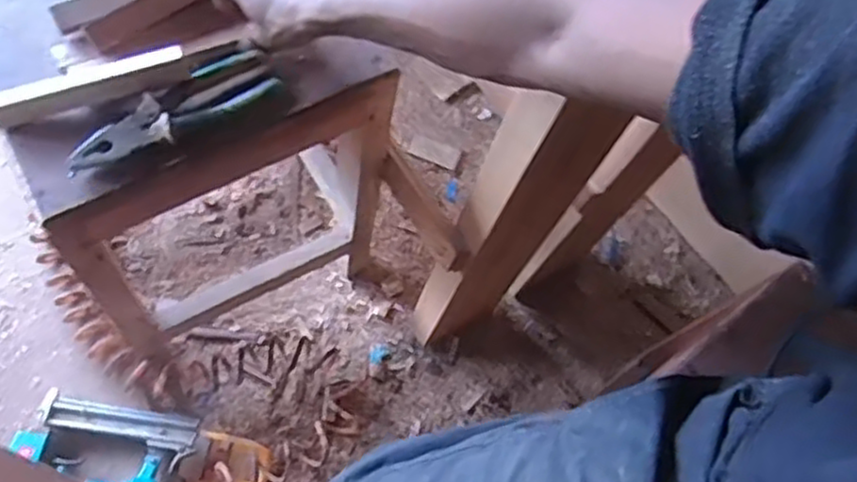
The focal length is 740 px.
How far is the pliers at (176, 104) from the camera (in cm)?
64.5
